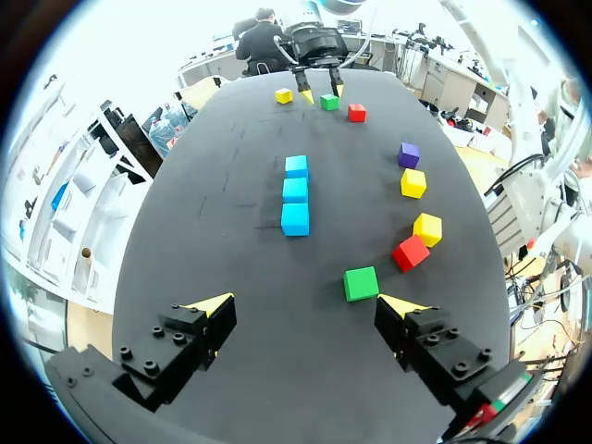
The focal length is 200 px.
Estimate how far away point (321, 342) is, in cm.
18.5
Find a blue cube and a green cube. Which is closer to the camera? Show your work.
Blue cube: pixel (294, 213), depth ~ 23.0 cm
Green cube: pixel (361, 281), depth ~ 18.6 cm
Compare the depths: 18.6 < 23.0
Answer: green cube
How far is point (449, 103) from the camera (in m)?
1.204
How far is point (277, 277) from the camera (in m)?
0.225
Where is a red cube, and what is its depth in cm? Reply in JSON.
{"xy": [412, 252], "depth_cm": 19.3}
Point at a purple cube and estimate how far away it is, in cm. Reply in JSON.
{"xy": [410, 152], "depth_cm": 26.5}
